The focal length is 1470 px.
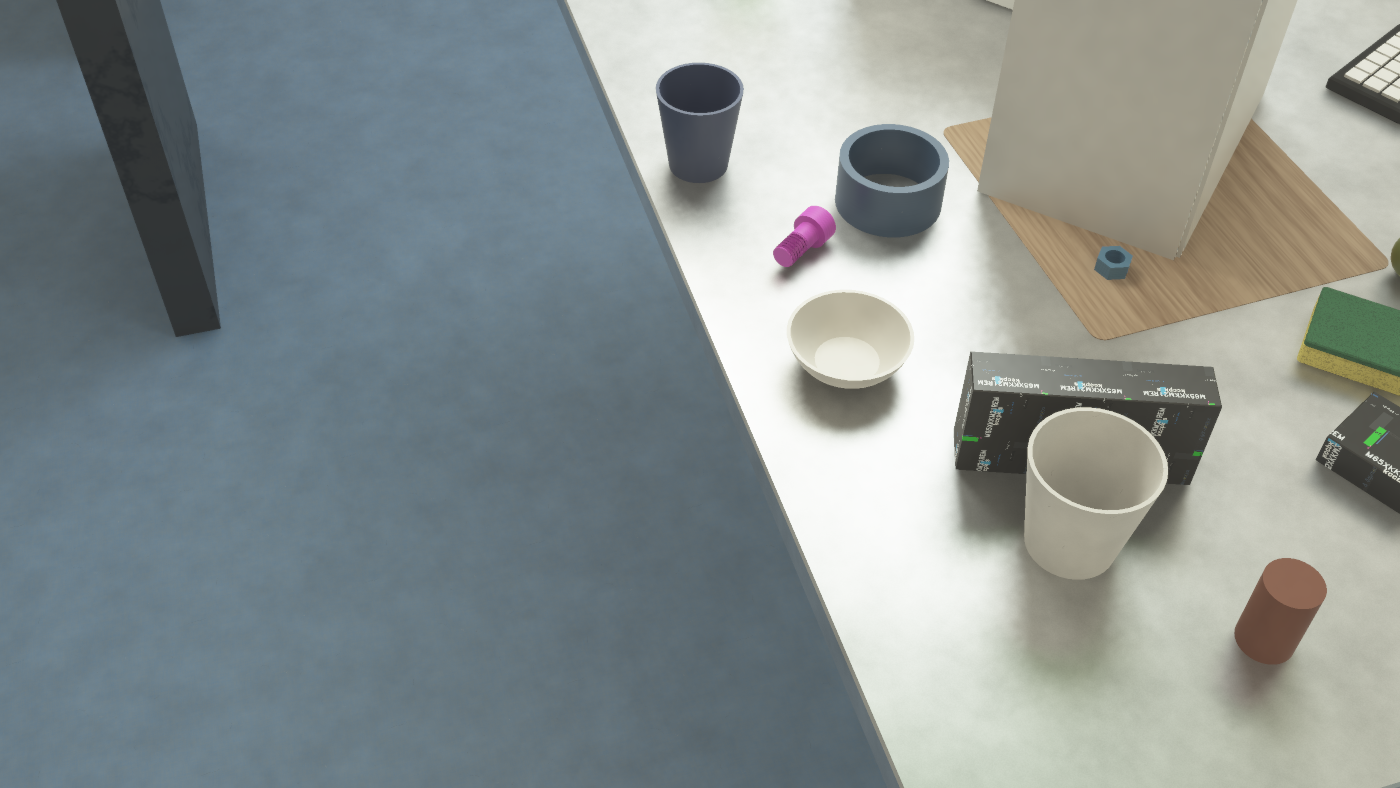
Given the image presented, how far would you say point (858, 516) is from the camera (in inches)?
40.71

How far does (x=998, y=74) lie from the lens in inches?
54.72

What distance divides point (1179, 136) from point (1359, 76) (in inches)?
13.62

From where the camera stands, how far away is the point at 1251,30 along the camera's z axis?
105.3cm

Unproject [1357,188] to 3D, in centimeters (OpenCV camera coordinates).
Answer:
(57.3, -17.9, 128.4)

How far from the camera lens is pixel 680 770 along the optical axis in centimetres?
171.2

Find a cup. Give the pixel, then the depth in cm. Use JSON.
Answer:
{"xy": [1090, 476], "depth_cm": 101.7}

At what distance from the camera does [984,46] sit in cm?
142.0

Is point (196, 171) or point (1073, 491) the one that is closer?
point (1073, 491)

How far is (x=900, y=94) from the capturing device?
1.367 meters

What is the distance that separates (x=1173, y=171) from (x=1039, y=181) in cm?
11.4

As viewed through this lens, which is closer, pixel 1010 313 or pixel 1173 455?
pixel 1173 455

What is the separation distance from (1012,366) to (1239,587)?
21.3 cm

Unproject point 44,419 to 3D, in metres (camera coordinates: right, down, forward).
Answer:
(-0.917, 0.036, 2.061)

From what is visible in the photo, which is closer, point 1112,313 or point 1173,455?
point 1173,455

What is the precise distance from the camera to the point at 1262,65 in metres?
1.224

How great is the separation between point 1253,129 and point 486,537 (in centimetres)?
107.4

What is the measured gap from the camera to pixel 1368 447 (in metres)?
1.047

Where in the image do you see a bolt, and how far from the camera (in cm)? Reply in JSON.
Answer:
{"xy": [805, 235], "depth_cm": 119.7}
